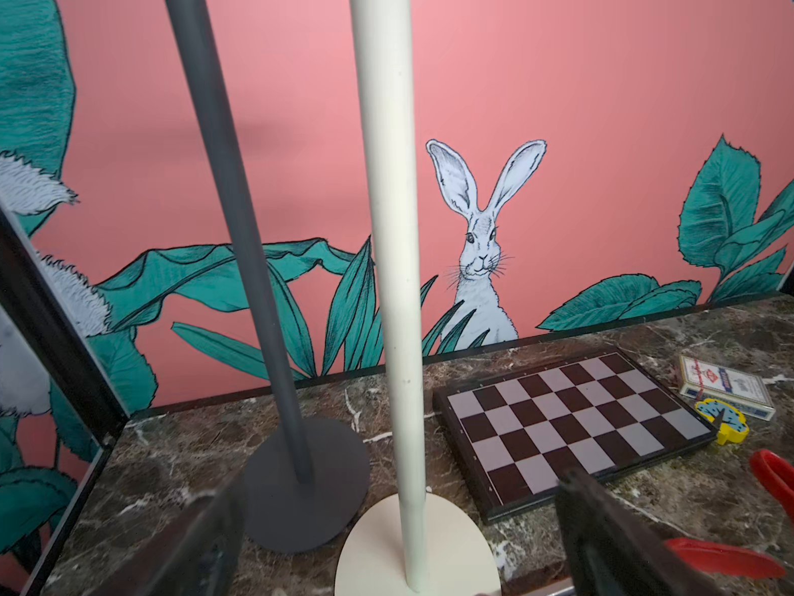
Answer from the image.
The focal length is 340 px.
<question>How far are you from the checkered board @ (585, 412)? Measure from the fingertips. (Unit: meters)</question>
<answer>0.377 m from the fingertips.</answer>
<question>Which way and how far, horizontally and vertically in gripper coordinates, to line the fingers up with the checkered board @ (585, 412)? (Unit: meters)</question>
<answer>Go 0.218 m right and 0.204 m down.</answer>
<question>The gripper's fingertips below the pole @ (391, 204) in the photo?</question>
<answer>Yes.</answer>
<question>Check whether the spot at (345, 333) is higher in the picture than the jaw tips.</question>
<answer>Yes.</answer>
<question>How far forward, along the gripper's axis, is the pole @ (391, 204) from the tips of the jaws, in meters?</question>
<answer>Roughly 0.063 m.</answer>
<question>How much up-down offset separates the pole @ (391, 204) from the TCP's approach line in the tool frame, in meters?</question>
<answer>The pole @ (391, 204) is 0.059 m up.</answer>
